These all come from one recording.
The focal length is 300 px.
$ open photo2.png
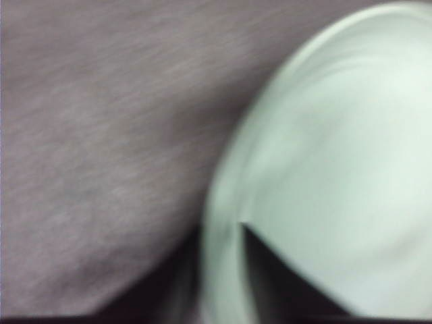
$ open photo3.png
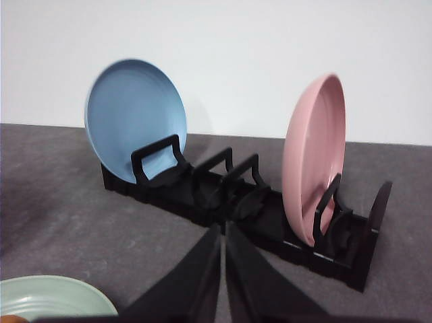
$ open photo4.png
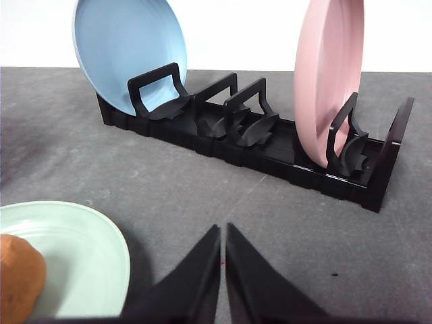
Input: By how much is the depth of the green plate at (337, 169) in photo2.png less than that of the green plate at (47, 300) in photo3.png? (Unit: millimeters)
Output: 121 mm
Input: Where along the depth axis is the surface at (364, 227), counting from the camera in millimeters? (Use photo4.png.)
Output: 287 mm
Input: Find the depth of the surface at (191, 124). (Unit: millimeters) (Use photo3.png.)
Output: 764 mm
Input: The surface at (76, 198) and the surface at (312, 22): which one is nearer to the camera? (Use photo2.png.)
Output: the surface at (76, 198)
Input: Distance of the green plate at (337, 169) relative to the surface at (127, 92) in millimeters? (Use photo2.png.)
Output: 116 mm
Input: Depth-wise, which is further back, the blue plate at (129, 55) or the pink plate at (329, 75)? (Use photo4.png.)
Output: the blue plate
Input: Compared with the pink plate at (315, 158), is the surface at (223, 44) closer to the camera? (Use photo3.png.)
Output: no
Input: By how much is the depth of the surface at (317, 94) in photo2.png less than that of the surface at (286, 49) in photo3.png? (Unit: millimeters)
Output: 516 mm
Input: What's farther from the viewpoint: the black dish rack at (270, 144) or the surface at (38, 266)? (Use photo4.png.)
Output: the black dish rack at (270, 144)
